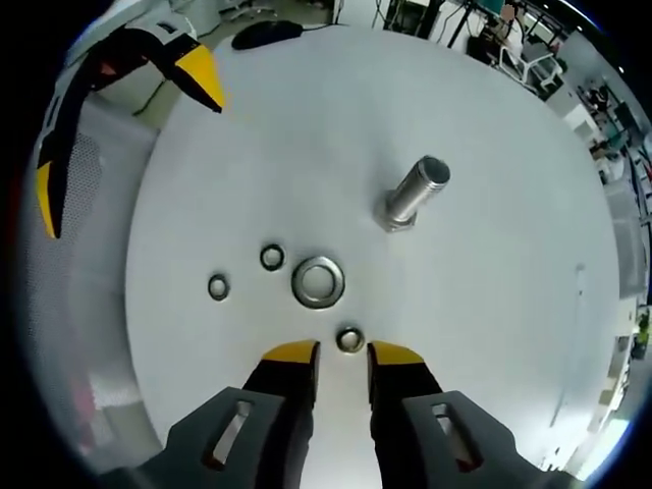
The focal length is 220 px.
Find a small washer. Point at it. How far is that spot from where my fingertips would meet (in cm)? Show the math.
Where the fingertips would meet: pixel (341, 347), depth: about 12.5 cm
Small washer: pixel (348, 339), depth: about 13.6 cm
Ahead = object depth - fingertip depth = 13.6 - 12.5 = 1.1 cm
Right of the fingertips: about 0.6 cm
Down from the fingertips: about 0.0 cm
Distance = sqrt(ahead^2 + right^2 + down^2) = sqrt(1.1^2 + 0.6^2 + 0.0^2) = 1.3 cm
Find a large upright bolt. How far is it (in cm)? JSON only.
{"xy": [413, 195], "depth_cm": 11.1}
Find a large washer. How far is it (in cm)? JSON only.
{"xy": [318, 282], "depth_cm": 14.2}
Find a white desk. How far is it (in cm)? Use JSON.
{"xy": [307, 122], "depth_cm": 17.0}
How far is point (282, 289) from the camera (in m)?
0.14
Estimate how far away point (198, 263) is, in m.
0.14
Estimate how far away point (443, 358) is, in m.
0.14
